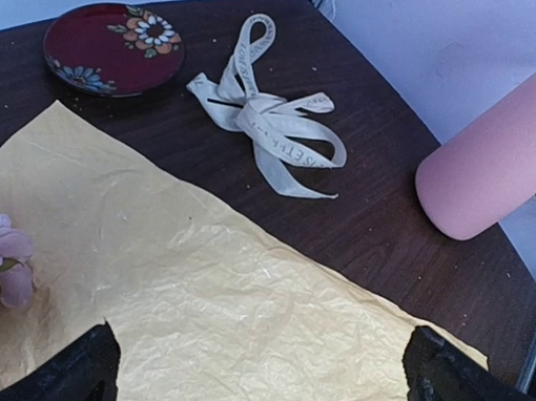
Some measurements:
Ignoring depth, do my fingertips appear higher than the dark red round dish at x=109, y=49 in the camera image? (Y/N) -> N
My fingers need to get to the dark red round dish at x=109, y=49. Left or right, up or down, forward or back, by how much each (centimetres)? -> Left: 16.6cm, up: 6.0cm and forward: 30.6cm
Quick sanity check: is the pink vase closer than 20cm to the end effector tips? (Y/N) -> N
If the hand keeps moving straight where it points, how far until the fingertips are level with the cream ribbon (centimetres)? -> 31.0cm
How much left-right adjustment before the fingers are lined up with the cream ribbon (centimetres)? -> Right: 2.3cm
